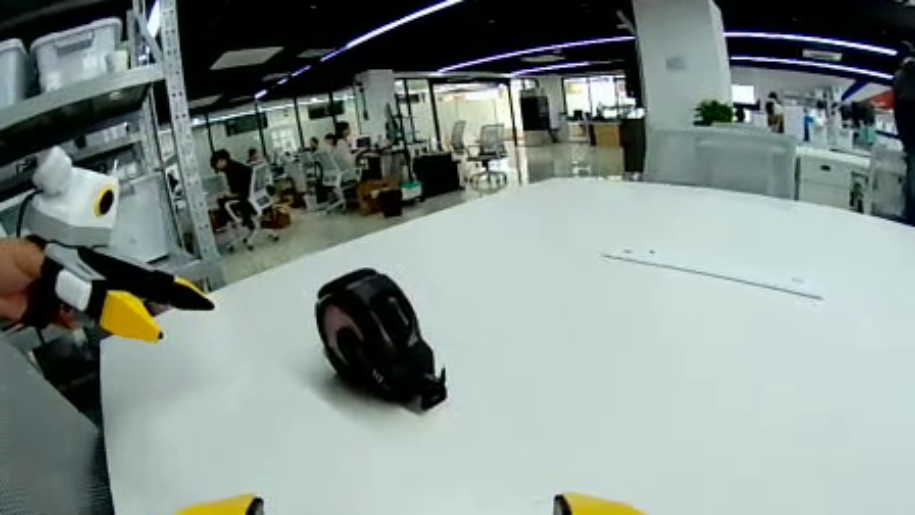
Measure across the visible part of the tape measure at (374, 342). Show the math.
True size ≈ 9.7 cm
Opposite edges: (343, 277), (403, 402)
Apparent size = √((403 − 343)² + (402 − 277)²) = 139 px
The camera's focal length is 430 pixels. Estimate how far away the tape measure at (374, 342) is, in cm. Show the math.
Distance = focal length × true size / apparent size = 430 × 9.7 / 139 = 30.0 cm
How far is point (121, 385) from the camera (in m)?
0.381
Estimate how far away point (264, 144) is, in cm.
504.0
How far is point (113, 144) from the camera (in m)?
1.686
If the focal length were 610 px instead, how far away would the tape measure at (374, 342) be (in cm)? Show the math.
Distance = focal length × true size / apparent size = 610 × 9.7 / 139 = 42.6 cm
